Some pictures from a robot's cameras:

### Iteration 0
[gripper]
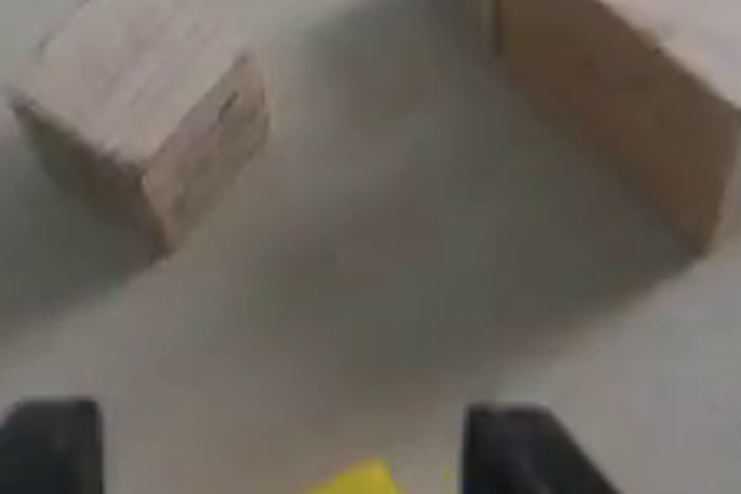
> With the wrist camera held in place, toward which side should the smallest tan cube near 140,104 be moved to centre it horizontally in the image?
right

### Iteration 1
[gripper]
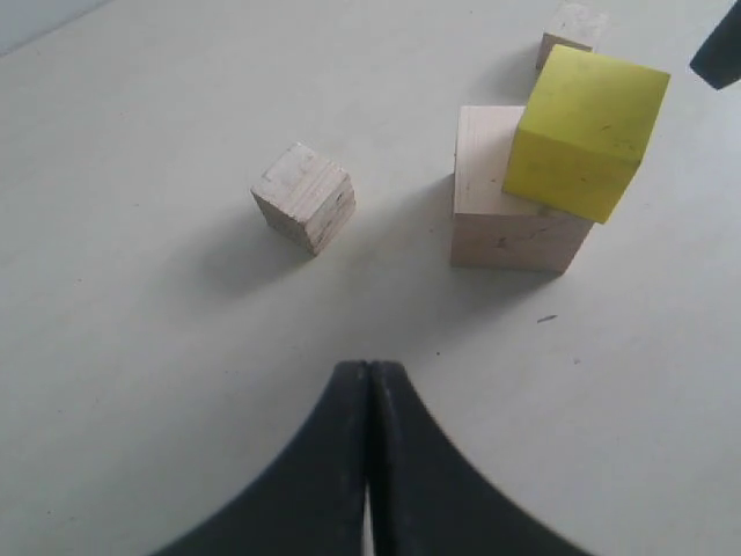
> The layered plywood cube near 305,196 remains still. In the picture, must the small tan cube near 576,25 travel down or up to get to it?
down
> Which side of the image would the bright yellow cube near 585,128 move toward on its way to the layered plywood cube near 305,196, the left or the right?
left

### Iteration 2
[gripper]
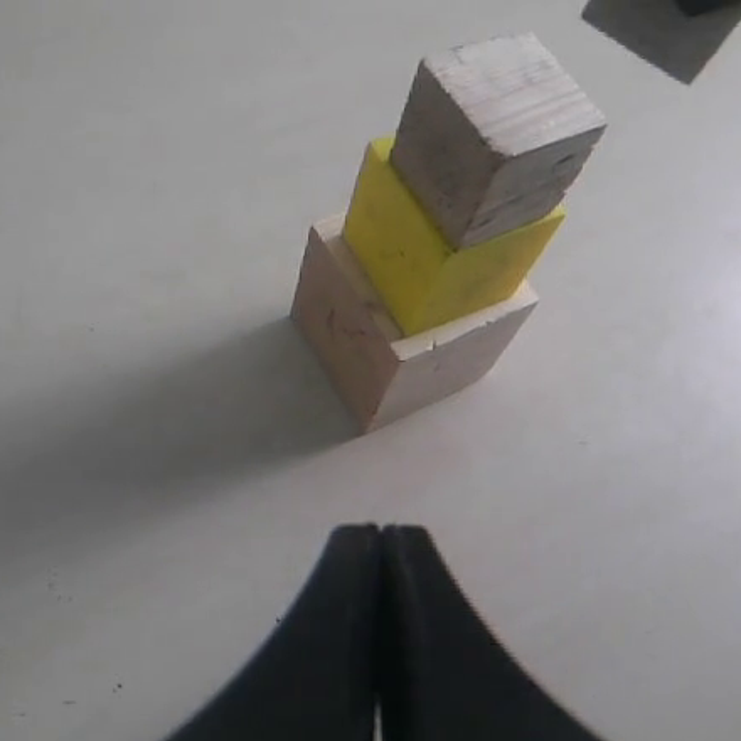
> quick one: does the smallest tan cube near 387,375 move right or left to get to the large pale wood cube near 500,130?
right
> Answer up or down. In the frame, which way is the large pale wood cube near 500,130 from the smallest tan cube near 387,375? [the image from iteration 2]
up
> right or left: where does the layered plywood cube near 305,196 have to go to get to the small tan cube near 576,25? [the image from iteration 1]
right
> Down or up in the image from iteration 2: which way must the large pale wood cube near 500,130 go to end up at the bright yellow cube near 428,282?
down
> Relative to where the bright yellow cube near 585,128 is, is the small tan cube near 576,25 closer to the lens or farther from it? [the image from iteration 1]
farther
